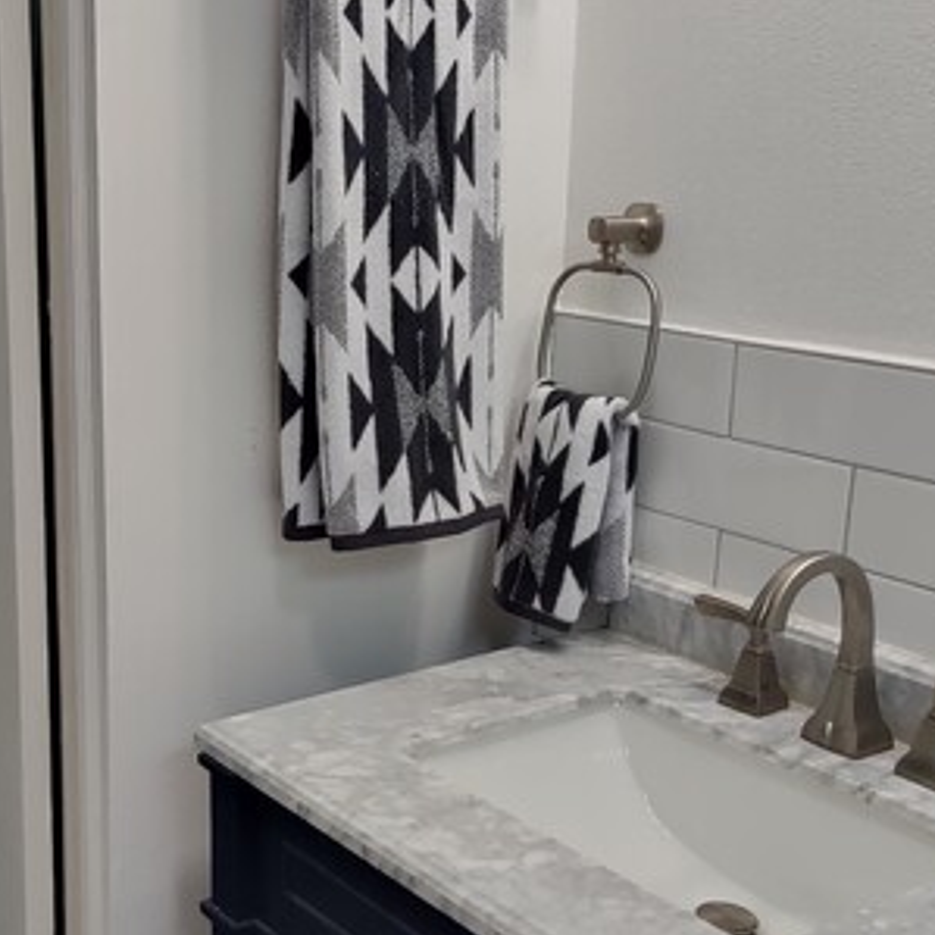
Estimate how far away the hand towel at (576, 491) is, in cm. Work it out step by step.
Opposite edges: (593, 395), (552, 631)
Real span ≈ 25.4 cm
Span in the image = √((593 − 552)² + (631 − 395)²) = 240 px
Focal length ≈ 1550 px
Depth = focal length × real span ÷ span in the image = 1550 × 25.4 ÷ 240 = 164.0 cm
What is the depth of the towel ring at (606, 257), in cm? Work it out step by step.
Opposite edges: (664, 221), (629, 400)
Real span ≈ 19.9 cm
Span in the image = √((664 − 629)² + (400 − 221)²) = 182 px
Depth = focal length × real span ÷ span in the image = 1550 × 19.9 ÷ 182 = 169.5 cm
